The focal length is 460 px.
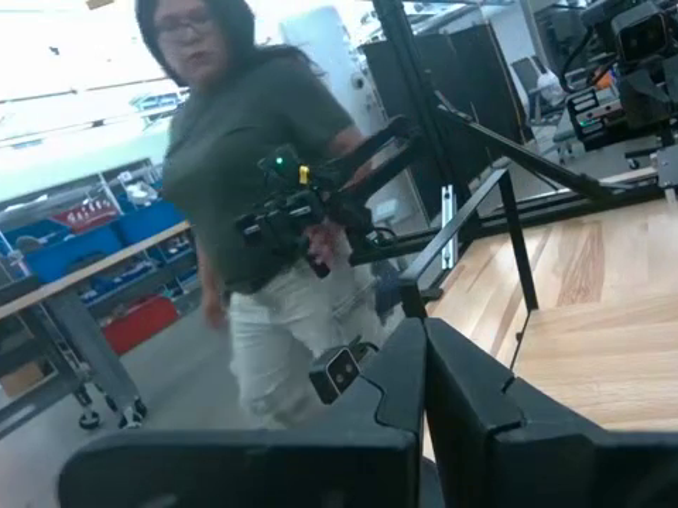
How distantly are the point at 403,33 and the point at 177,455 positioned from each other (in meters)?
0.756

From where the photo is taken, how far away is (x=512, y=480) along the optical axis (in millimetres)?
51

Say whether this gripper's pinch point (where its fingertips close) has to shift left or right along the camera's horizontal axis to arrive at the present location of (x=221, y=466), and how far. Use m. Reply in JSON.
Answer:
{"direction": "left", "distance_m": 0.029}

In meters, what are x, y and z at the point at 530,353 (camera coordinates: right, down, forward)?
(0.182, 0.094, 0.418)

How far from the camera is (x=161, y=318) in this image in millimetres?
3127

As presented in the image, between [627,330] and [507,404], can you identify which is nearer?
[507,404]

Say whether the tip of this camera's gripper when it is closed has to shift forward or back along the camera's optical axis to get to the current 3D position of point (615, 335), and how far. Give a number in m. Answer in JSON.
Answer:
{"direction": "forward", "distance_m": 0.278}

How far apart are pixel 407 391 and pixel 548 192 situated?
2.420ft

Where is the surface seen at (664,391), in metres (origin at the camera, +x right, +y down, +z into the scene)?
(0.231, 0.098, 0.303)

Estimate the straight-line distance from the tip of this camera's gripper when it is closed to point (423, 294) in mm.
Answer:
545

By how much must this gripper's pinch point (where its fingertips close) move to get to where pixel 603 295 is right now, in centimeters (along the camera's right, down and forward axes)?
(25.4, 2.4, 34.2)

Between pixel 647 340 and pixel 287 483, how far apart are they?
1.380 feet

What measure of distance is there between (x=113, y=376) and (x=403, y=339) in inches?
109.86

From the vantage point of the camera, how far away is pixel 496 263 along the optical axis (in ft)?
2.111

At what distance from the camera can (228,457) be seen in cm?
3.5

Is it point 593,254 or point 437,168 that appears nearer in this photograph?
point 593,254

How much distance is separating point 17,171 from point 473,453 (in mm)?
3880

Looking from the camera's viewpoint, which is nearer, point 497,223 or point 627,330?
point 627,330

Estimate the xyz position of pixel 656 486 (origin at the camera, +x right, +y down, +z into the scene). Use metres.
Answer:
(0.025, 0.018, 0.033)

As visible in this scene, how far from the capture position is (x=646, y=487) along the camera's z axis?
33mm

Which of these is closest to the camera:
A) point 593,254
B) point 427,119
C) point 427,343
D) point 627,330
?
point 427,343

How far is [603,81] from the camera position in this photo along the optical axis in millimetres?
511

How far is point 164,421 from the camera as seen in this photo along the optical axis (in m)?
2.434

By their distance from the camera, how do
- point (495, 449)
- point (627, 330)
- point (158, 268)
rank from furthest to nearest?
point (158, 268)
point (627, 330)
point (495, 449)

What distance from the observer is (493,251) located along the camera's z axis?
27.09 inches

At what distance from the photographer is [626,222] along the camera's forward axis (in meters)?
0.580

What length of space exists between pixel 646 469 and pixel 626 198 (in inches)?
28.09
